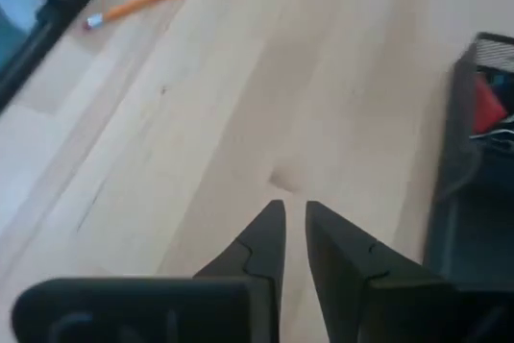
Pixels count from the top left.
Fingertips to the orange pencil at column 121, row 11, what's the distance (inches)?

11.1 inches

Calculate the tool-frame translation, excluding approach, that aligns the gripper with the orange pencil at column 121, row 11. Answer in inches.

left by 5.5 inches, then up by 3.7 inches

